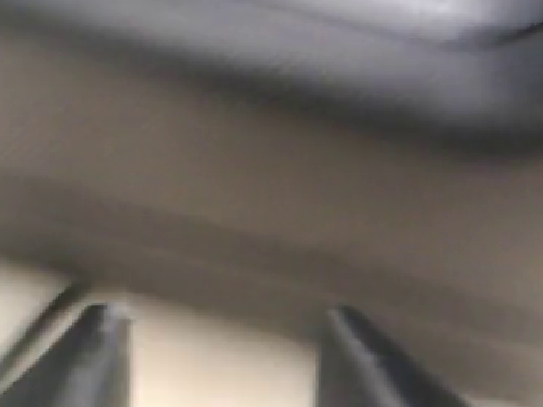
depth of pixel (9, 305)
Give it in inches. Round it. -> 10 inches
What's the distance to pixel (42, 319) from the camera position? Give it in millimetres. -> 255 millimetres
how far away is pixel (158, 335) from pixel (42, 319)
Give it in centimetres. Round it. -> 4 centimetres
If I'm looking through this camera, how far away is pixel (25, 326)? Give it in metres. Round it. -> 0.25 metres
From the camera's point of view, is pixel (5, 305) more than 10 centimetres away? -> yep
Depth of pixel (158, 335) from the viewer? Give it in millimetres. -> 261 millimetres
